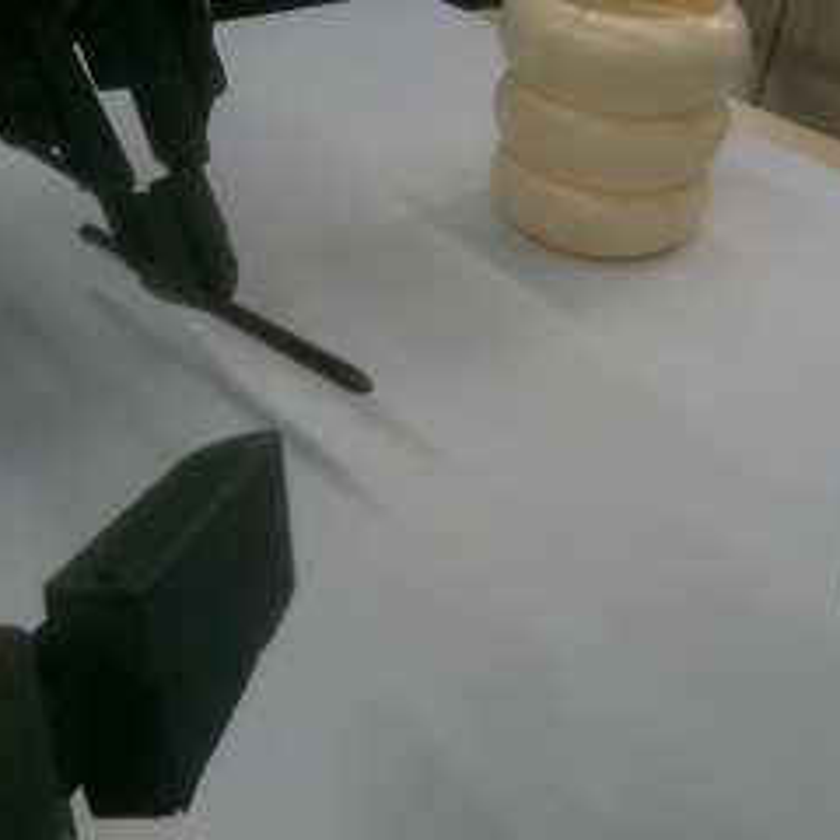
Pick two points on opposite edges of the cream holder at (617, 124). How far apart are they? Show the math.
Real size ~ 9.5 cm
Opposite edges: (498, 129), (726, 129)
Size in the image = 726 - 498 = 228 px
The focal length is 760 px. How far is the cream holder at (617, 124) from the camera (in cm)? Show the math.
Distance = focal length * real size / size in the image = 760 * 9.5 / 228 = 31.7 cm
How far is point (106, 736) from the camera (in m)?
0.067
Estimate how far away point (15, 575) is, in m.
0.204
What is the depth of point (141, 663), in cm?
6.5
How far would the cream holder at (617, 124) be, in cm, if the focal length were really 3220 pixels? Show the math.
Distance = focal length * real size / size in the image = 3220 * 9.5 / 228 = 134.2 cm
